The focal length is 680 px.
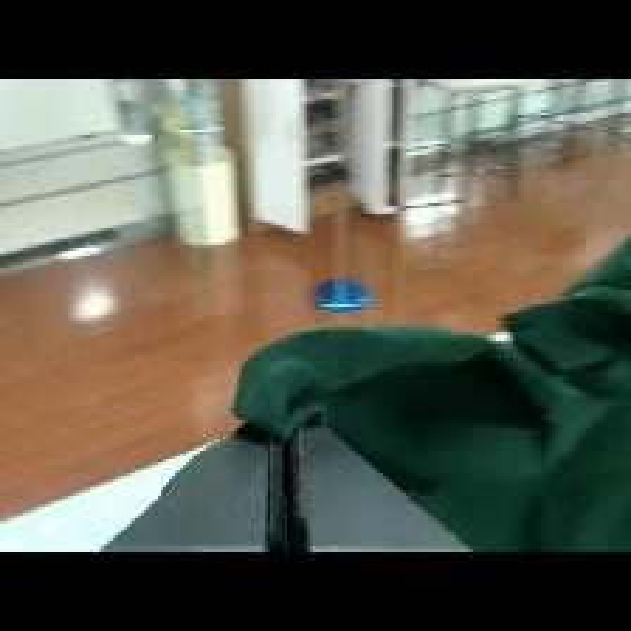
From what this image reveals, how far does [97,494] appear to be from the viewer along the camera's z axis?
3.093 ft

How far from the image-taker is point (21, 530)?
2.936 feet

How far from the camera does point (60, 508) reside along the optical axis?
92.3 centimetres

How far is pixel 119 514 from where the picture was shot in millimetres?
914
